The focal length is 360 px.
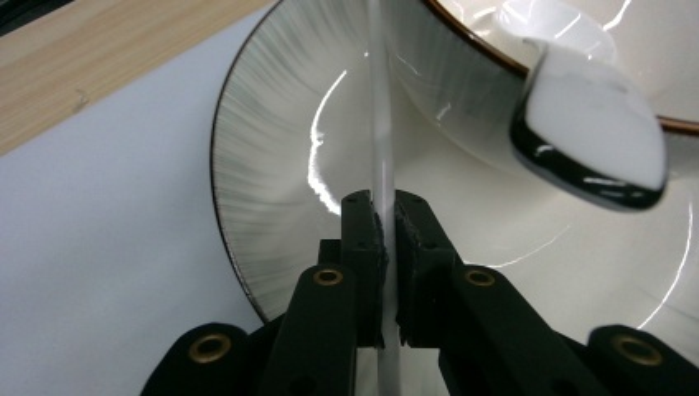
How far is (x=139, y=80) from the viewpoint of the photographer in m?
0.158

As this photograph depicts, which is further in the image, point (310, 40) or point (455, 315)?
point (310, 40)

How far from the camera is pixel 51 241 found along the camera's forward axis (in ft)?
0.437

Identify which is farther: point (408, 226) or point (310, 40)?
point (310, 40)

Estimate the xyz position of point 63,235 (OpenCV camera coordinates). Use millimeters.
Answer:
(-108, 14, 134)

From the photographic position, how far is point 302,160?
0.423ft

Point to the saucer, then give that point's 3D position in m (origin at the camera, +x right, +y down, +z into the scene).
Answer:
(272,165), at (-0.026, -0.011, 0.122)

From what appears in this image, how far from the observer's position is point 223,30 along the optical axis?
6.63 inches

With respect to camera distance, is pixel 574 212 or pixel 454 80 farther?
pixel 574 212

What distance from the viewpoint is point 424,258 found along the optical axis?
7.4 centimetres

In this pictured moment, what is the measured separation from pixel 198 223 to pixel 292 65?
69mm

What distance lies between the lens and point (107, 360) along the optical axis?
0.390 feet

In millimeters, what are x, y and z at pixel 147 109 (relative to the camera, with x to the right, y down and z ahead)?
(-87, -38, 152)

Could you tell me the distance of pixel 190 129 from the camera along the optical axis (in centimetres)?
14.9

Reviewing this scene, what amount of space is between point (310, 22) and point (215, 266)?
0.096 metres

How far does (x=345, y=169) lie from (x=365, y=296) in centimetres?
6.5

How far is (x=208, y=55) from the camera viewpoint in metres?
0.162

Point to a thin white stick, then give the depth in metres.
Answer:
(379,124), 0.120 metres
